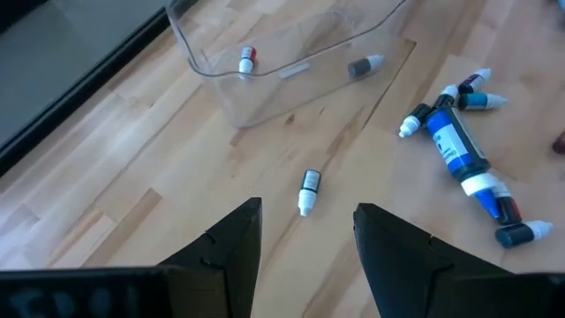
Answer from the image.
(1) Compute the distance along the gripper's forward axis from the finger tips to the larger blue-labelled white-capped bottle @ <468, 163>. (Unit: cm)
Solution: Depth-wise, along the approach, the larger blue-labelled white-capped bottle @ <468, 163> lies in front of the fingers by 17 cm.
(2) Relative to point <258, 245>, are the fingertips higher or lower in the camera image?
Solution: The fingertips are higher in the camera image.
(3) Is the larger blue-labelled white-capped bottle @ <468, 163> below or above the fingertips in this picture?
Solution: In the picture, the larger blue-labelled white-capped bottle @ <468, 163> is above the fingertips.
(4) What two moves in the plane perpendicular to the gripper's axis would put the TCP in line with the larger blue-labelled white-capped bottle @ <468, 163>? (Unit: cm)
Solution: Aligning the claw with the larger blue-labelled white-capped bottle @ <468, 163> in gripper coordinates takes 17 cm right and 4 cm down.
